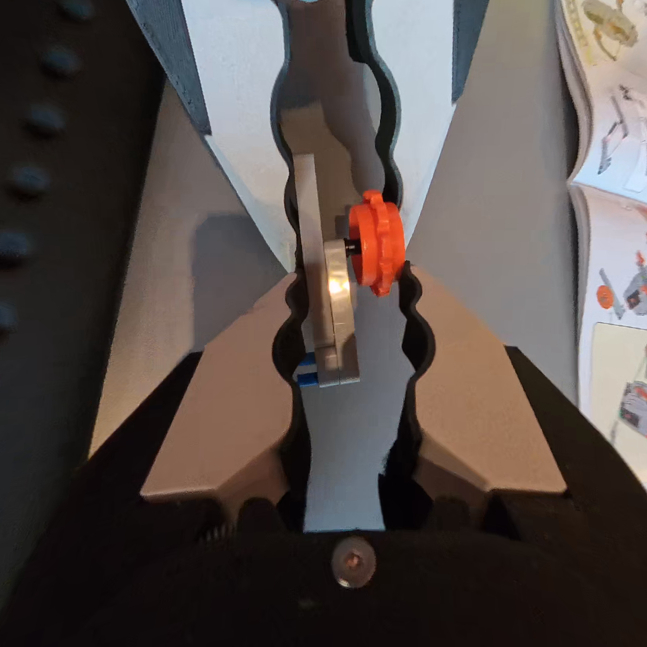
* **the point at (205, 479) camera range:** 6.8 cm
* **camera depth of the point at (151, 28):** 9.5 cm
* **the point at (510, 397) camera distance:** 7.7 cm
